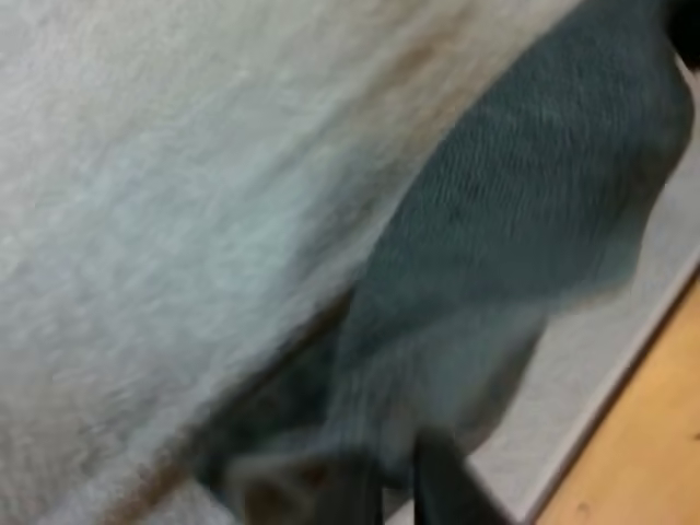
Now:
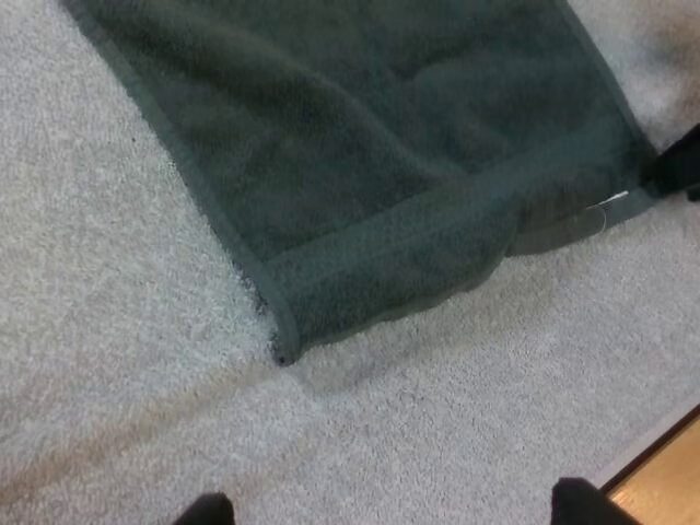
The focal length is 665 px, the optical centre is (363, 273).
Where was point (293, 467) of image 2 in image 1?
out of view
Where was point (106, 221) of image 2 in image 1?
out of view
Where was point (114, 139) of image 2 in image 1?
out of view
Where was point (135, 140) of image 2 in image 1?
out of view
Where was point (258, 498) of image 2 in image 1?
out of view
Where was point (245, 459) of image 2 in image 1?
out of view
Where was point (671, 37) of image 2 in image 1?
out of view
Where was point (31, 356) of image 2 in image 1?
out of view
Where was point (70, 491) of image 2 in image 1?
out of view
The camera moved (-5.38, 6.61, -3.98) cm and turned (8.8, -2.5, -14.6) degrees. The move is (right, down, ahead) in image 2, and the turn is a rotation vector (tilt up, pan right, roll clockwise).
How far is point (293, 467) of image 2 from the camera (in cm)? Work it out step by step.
Match in image 1: out of view, so can't triangulate
Estimated depth ~ 30.0 cm
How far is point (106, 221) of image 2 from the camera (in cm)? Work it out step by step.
Match in image 1: out of view, so can't triangulate
Estimated depth ~ 29.5 cm
